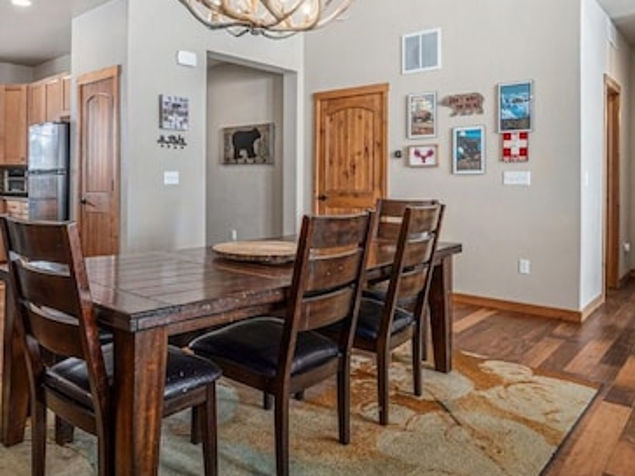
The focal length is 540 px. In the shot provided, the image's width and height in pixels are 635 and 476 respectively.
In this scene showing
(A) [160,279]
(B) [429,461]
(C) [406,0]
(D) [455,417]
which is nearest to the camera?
(A) [160,279]

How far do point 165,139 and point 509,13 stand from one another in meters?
3.11

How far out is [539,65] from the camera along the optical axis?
4.65m

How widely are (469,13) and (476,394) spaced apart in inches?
135

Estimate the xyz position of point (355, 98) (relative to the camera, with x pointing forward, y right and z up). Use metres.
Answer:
(5.58, 0.37, 1.44)

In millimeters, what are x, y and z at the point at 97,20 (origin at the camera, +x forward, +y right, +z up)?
(4396, -1962, 1944)

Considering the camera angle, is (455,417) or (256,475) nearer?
(256,475)

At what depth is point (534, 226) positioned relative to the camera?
15.8 feet

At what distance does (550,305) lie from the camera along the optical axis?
4.81 metres

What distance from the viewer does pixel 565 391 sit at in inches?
123

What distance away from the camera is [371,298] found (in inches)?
113

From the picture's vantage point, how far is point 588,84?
4745mm

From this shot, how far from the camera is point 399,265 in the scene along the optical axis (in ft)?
7.85

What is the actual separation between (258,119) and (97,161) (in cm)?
233

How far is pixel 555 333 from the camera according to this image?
435 cm

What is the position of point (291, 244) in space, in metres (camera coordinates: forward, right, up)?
(2.83, -0.15, -0.03)

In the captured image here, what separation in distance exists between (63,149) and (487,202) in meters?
3.92

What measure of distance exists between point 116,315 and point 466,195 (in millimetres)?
4145

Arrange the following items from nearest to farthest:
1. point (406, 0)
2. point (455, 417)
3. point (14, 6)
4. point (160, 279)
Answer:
point (160, 279), point (455, 417), point (14, 6), point (406, 0)

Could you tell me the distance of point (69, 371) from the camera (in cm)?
168

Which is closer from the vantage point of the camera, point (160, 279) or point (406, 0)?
point (160, 279)

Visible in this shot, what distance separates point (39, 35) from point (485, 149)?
465cm

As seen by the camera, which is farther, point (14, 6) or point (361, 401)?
point (14, 6)
